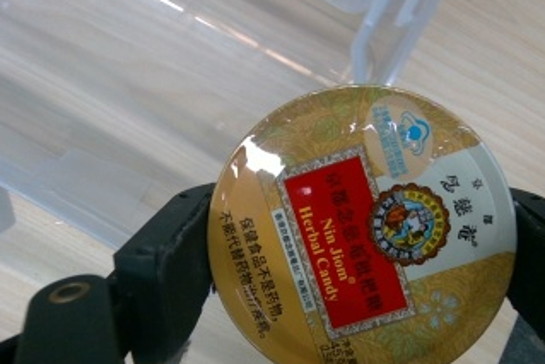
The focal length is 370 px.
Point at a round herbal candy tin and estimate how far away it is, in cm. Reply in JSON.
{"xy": [363, 219], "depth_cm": 7.8}
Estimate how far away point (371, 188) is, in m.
0.078
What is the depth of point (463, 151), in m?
0.079
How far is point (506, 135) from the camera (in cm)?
26.8
